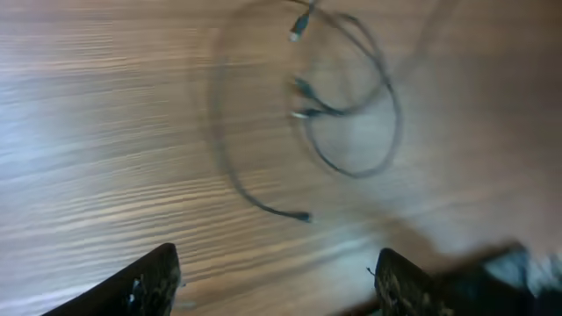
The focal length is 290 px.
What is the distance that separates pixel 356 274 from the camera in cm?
39.9

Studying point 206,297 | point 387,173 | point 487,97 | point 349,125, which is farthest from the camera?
point 487,97

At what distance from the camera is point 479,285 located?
1.429 feet

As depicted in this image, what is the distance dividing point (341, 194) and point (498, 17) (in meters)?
0.40

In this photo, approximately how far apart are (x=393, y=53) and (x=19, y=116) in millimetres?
435

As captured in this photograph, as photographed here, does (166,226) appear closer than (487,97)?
Yes

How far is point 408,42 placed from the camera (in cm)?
40.4

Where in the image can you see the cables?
[351, 115]

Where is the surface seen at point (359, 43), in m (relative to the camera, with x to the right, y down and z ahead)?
(0.103, -0.153, 0.377)

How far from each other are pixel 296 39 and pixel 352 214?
9.45 inches

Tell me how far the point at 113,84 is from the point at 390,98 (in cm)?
34.2

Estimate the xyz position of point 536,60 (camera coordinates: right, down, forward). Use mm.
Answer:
(455, -176, 503)

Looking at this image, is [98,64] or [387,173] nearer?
[98,64]

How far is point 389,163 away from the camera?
0.41 meters

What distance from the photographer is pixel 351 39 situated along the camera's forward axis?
0.37 meters

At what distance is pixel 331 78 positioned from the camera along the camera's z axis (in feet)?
1.20

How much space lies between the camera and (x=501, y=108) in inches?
18.91

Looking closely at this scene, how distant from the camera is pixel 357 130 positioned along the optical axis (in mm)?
384
